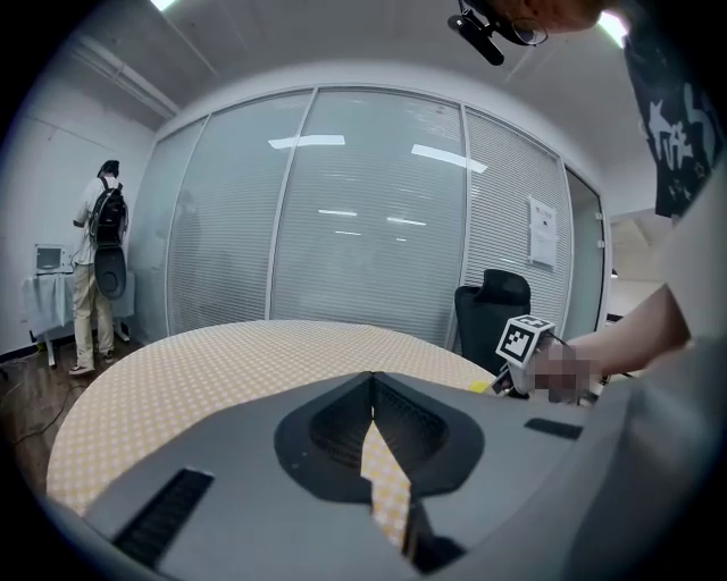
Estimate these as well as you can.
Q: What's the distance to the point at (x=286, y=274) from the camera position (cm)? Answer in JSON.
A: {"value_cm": 90.9}
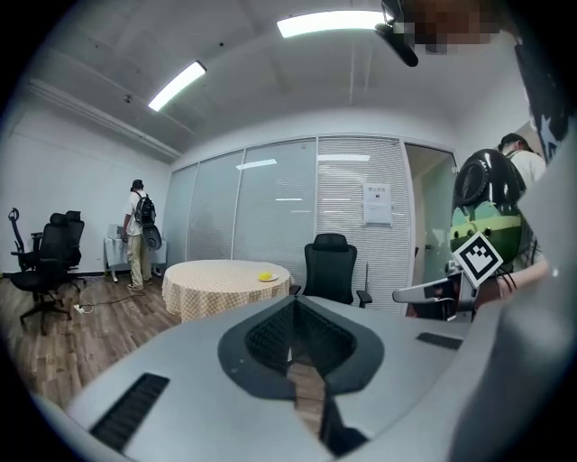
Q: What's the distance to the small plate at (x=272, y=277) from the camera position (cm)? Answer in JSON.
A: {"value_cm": 91.7}
